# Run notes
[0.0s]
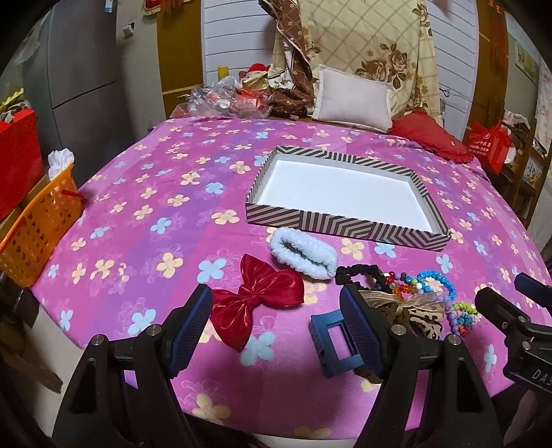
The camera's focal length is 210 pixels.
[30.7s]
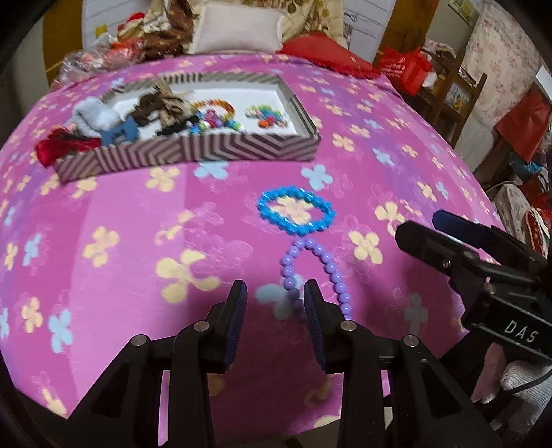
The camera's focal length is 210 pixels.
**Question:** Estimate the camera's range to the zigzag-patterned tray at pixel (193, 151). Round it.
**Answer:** 8 inches.

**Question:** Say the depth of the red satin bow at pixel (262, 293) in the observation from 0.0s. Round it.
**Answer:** 8 inches.

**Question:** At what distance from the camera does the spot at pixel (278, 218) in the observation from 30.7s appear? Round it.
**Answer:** 7 inches.

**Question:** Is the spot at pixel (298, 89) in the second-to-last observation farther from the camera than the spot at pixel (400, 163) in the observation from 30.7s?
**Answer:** Yes.

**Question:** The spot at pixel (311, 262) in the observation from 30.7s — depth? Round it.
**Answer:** 7 inches.

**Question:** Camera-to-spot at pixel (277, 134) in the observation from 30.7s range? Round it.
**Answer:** 8 inches.

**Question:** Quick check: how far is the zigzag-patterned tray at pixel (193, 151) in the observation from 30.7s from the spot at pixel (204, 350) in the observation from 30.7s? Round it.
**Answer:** 7 inches.

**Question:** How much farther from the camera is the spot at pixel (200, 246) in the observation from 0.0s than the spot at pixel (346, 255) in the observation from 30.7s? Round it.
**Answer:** 4 inches.

